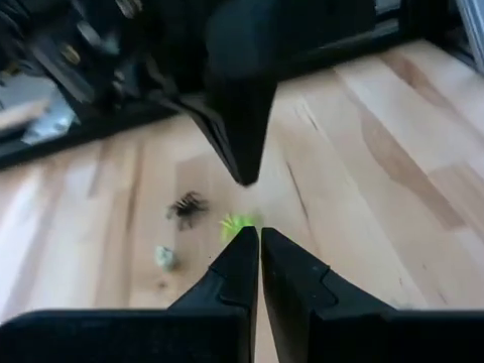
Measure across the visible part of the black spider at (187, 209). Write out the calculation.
True size ≈ 2.6 cm
Edges: (177, 220), (201, 197)
Apparent size = √((201 − 177)² + (220 − 197)²) = 33 px
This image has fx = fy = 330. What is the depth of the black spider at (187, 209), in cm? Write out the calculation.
Distance from the camera = focal length × true size / apparent size = 330 × 2.6 / 33 = 26.0 cm
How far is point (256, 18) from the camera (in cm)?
10.5
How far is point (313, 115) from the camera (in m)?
0.29
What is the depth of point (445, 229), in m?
0.19
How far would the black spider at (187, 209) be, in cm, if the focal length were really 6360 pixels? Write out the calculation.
Distance from the camera = focal length × true size / apparent size = 6360 × 2.6 / 33 = 501.1 cm
